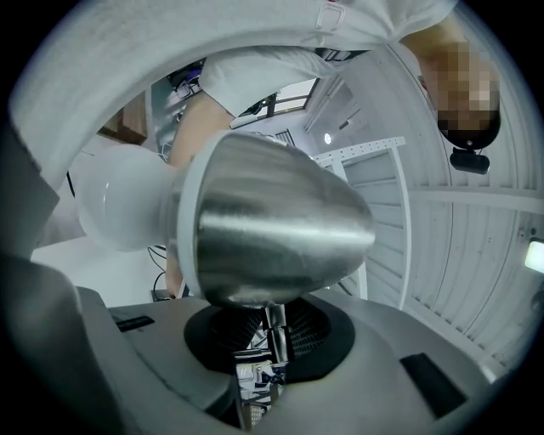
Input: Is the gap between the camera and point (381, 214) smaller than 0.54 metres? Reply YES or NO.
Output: NO.
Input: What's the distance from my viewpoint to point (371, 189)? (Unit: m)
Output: 0.784 metres.
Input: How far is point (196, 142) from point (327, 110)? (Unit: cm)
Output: 623.8 centimetres.
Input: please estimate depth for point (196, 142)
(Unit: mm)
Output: 137 millimetres.
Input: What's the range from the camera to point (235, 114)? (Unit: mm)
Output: 159 millimetres.
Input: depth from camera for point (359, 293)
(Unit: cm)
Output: 57.6 centimetres.
